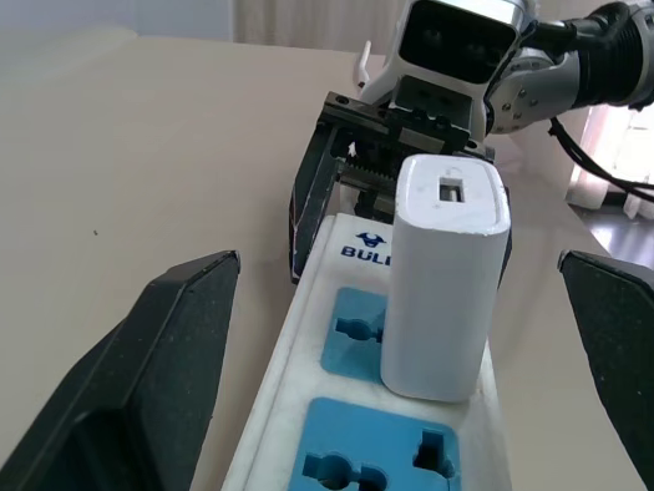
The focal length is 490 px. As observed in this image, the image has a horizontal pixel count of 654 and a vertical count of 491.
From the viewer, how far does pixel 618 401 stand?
8.1 cm

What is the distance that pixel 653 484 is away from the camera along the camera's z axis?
0.07 meters

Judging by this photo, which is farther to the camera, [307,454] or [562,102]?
[562,102]

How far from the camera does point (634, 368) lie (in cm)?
7.6

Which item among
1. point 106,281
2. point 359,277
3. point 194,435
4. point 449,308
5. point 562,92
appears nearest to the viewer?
point 194,435

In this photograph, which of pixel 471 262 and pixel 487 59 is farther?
pixel 487 59

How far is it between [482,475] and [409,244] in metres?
0.05

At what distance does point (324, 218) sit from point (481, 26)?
0.292 ft

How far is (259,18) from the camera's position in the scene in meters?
1.22

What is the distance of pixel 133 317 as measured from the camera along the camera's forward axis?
0.07 m

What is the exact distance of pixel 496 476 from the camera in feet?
0.33

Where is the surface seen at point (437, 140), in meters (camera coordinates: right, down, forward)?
(0.046, -0.044, 0.199)

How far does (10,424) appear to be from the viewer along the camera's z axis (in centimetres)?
14.7

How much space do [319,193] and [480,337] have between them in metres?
0.10

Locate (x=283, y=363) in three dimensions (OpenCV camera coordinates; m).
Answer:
(-0.010, 0.028, 0.120)

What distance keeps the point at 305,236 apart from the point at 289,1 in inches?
45.87

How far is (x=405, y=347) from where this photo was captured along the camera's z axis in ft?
0.36

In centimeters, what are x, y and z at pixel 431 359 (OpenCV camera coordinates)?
(2.3, 2.5, 10.8)

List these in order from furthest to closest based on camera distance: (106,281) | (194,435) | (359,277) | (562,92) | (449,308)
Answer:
1. (562,92)
2. (106,281)
3. (359,277)
4. (449,308)
5. (194,435)

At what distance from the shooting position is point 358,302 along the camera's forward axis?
0.457 ft

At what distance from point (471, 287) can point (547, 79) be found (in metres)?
0.23

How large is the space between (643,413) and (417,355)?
4.5 cm

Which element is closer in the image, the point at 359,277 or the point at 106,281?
the point at 359,277
